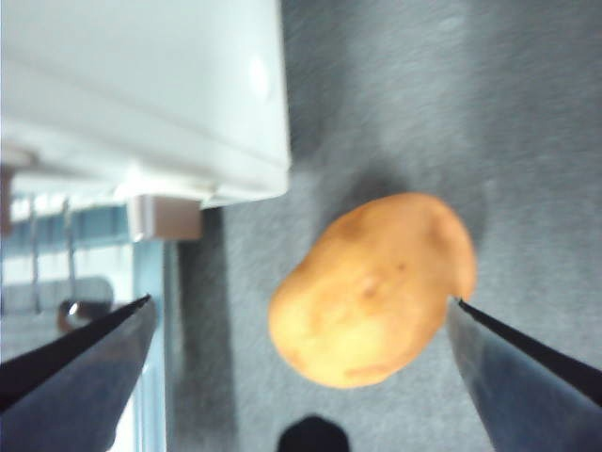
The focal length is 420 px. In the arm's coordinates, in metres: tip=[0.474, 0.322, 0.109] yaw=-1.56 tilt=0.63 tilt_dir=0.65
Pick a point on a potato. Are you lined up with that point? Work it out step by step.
Potato: pixel (372, 287)
Where the gripper would land, going straight down: (338, 301)
Error right in the image ≈ 0.013 m
Error up in the image ≈ 0.005 m
Image right, in the arm's axes = (cos(yaw), sin(yaw)) = (cos(-1.56), sin(-1.56)) = (0.011, -1.000)
Image up, in the arm's axes = (-sin(yaw), cos(yaw)) = (1.000, 0.011)
Move = error right × image right + error up × image up = 0.013 × (0.011, -1.000) + 0.005 × (1.000, 0.011) = (0.005, -0.013) m
New position = tip + move = (0.474, 0.322) + (0.005, -0.013) = (0.479, 0.309) m
Distance to move = √(0.005² + (-0.013)²) = 0.014 m
Lined up (within 0.02 m)? 0.014 < 0.02, so yes
